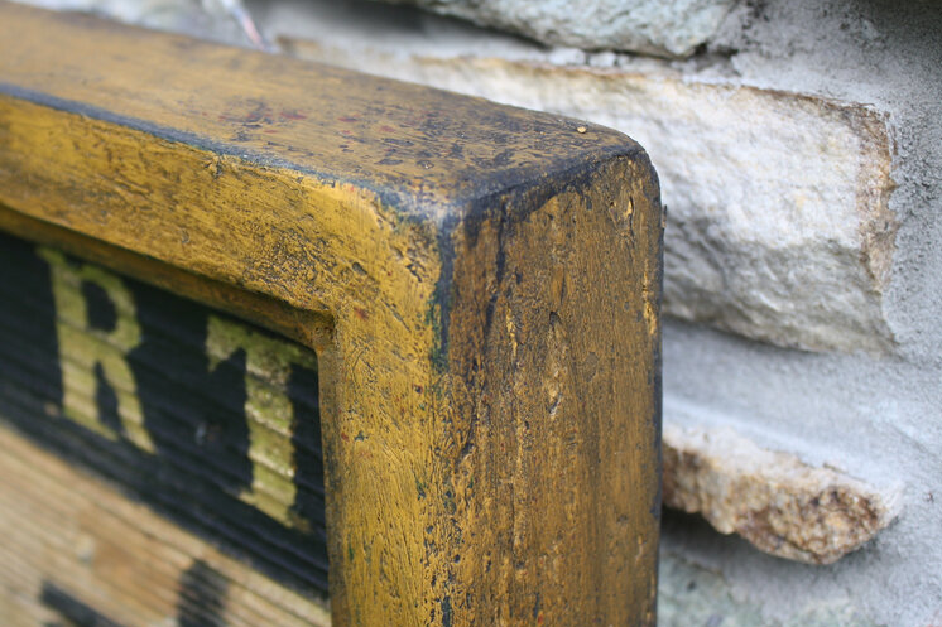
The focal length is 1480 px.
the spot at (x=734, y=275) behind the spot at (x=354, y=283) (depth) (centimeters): 6.2
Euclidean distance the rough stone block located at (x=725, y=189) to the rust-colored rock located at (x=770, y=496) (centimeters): 9.1
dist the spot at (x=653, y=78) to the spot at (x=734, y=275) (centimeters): 6.3
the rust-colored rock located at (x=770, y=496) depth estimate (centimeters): 43.4
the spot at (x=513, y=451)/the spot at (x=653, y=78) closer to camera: spot at (x=513, y=451)
